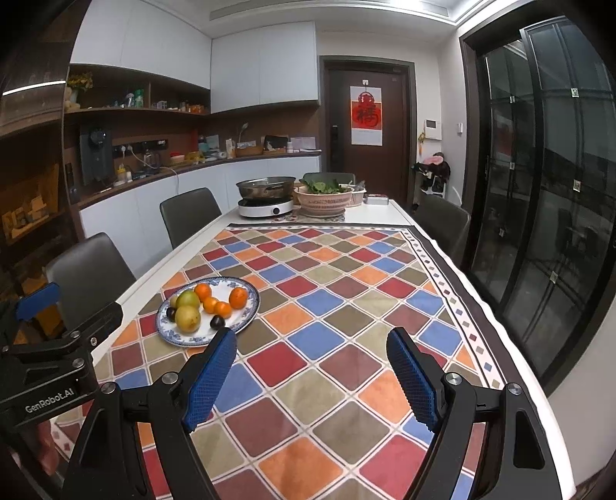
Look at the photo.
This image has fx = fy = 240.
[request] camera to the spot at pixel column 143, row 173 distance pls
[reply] 50.2 in.
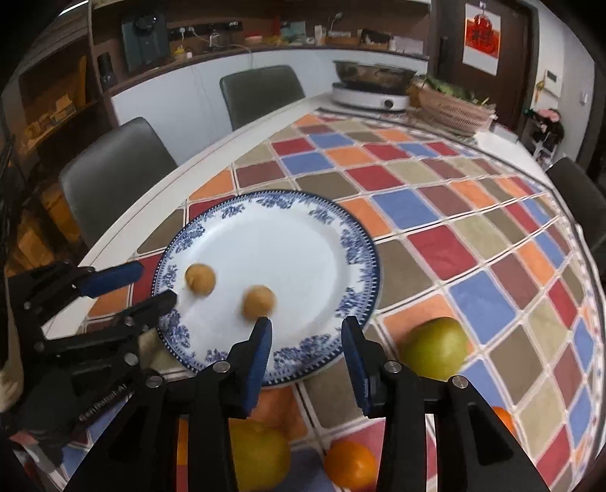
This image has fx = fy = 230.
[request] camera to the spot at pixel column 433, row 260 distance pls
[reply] 8.5 in.
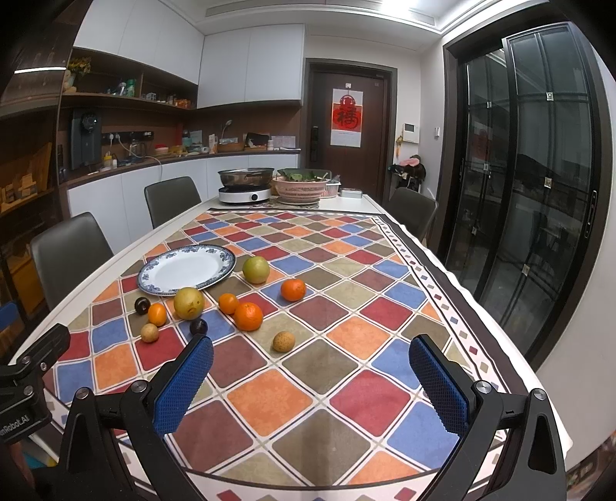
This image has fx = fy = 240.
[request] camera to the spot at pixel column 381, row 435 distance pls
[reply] 7.1 in.
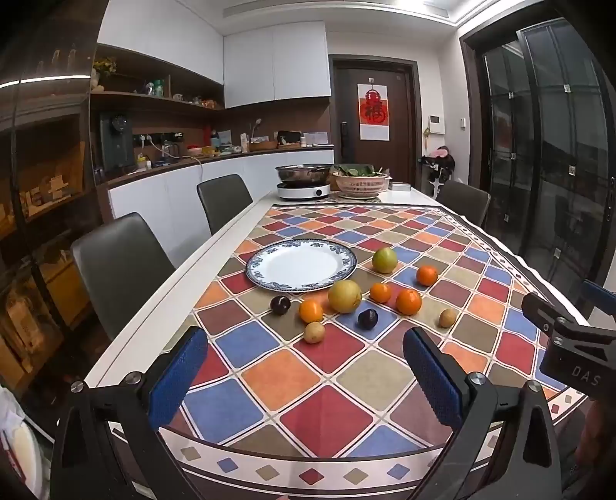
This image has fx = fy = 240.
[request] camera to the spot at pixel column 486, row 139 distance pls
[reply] 54.7 in.
